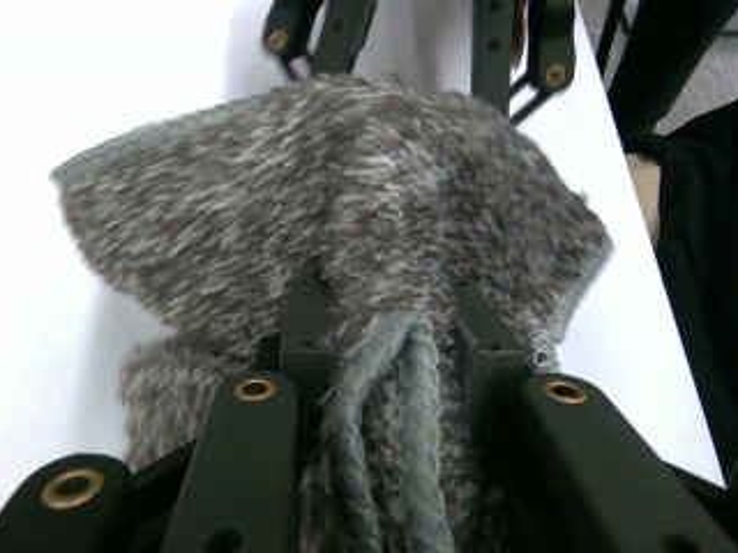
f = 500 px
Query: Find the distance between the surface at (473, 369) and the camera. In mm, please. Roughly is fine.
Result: 78 millimeters
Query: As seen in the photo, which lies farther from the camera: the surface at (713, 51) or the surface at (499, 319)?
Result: the surface at (713, 51)
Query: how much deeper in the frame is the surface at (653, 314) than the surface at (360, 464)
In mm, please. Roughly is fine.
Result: 129 millimeters
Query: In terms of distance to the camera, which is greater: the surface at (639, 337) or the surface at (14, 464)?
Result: the surface at (639, 337)
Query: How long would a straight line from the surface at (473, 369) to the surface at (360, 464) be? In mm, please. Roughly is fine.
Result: 22 millimeters
